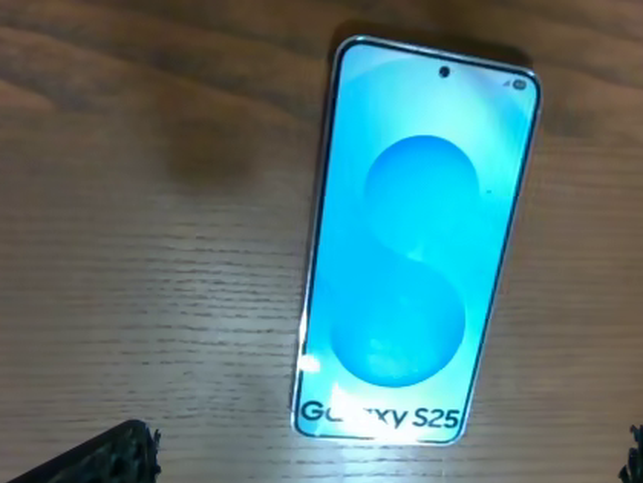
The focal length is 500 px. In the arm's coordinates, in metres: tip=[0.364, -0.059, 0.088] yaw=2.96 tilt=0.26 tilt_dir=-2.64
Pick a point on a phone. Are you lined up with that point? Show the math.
Phone: pixel (434, 109)
Spot straight below the gripper: (340, 300)
Error right in the image: about 0.032 m
Error up in the image: about 0.065 m
Image right, in the arm's axes = (cos(yaw), sin(yaw)) = (cos(2.96), sin(2.96)) = (-0.984, 0.181)
Image up, in the arm's axes = (-sin(yaw), cos(yaw)) = (-0.181, -0.984)
Move = error right * image right + error up * image up = 0.032 * (-0.984, 0.181) + 0.065 * (-0.181, -0.984) = (-0.043, -0.058) m
Target = tip + move = (0.364, -0.059) + (-0.043, -0.058) = (0.321, -0.117) m
Length of the move = sqrt((-0.043)^2 + (-0.058)^2) = 0.072 m
Lined up (within 0.02 m)? 0.072 >= 0.02, so no
